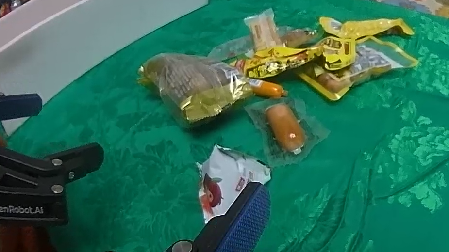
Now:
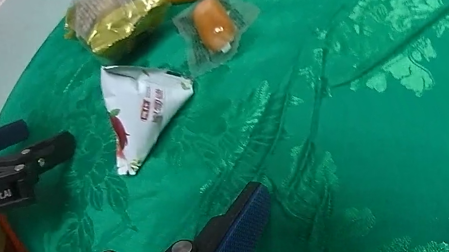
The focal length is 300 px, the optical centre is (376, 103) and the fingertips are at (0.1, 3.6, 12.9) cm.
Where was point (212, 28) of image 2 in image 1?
[288, 133]
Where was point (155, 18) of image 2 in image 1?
[235, 105]
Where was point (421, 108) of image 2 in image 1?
[432, 221]
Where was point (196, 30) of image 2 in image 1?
[270, 128]
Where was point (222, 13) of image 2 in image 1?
[294, 121]
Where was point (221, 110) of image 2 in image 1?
[294, 198]
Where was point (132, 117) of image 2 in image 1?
[229, 187]
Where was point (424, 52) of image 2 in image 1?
[438, 182]
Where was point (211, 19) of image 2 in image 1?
[287, 124]
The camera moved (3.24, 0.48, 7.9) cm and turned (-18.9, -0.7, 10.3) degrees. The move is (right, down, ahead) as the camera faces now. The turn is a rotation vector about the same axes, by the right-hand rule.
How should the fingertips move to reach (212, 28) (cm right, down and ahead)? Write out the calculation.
Match in image 1: (288, 133)
Lens distortion: too large to triangulate
Depth ≈ 17.1 cm
Right of the camera ≈ -10.8 cm
Down from the camera ≈ -4.9 cm
From the fingertips = (right, down, depth) − fingertips = (-10.8, -4.9, 17.1) − (0.1, 3.6, 12.9) = (-10.9, -8.5, 4.2) cm
Between the fingers? no
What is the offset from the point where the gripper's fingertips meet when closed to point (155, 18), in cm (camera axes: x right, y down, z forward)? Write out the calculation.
Match in image 1: (235, 105)
Lens distortion: too large to triangulate
Depth ≈ 17.3 cm
Right of the camera ≈ -16.7 cm
Down from the camera ≈ -6.4 cm
From the fingertips = (right, down, depth) − fingertips = (-16.7, -6.4, 17.3) − (0.1, 3.6, 12.9) = (-16.8, -10.0, 4.4) cm
Between the fingers? no
